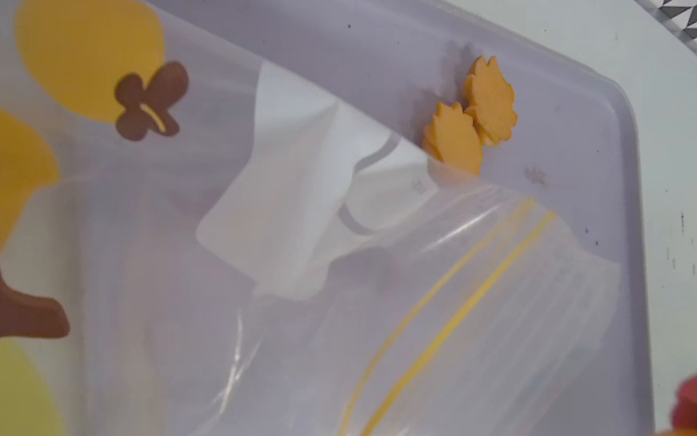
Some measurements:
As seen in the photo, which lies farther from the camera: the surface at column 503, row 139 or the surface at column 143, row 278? The surface at column 503, row 139.
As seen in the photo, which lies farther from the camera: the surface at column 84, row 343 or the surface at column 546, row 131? The surface at column 546, row 131.
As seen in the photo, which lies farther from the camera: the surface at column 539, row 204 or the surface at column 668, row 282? The surface at column 668, row 282.
